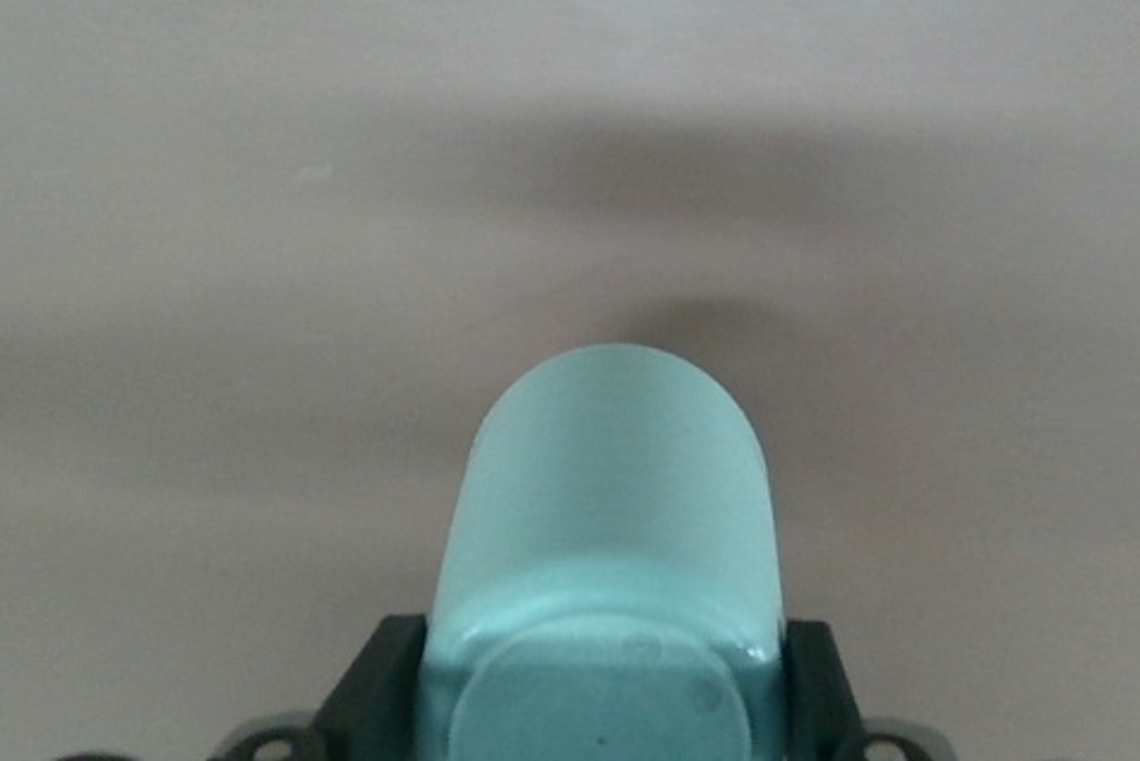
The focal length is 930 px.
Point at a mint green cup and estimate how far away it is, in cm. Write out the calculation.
Pixel: (601, 702)
Opposite edges: (430, 616), (781, 616)
Size in pixels = 781 − 430 = 351 px
Physical size ≈ 5.3 cm
Depth = focal length × physical size ÷ size in pixels = 930 × 5.3 ÷ 351 = 14.0 cm
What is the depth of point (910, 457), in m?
0.326
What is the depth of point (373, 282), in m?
0.310
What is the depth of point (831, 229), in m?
0.304
